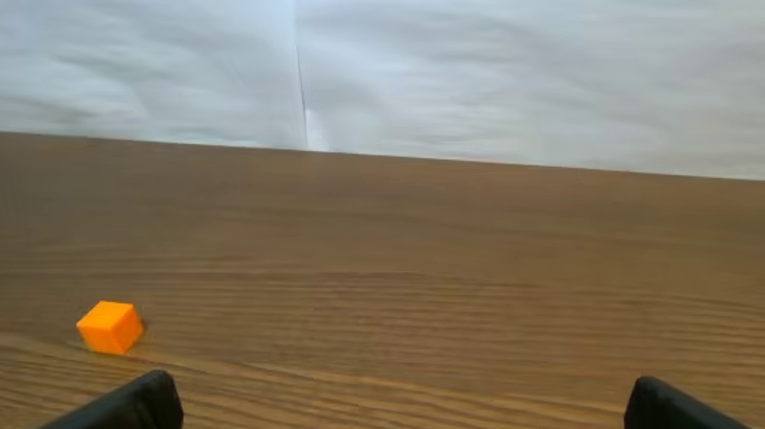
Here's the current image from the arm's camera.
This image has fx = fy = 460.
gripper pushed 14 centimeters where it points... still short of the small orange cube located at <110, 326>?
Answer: Yes
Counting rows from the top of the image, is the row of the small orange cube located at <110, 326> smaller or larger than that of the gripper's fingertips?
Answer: Smaller
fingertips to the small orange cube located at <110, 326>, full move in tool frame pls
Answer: 20.6 centimeters to the left, 11.9 centimeters down and 18.2 centimeters forward
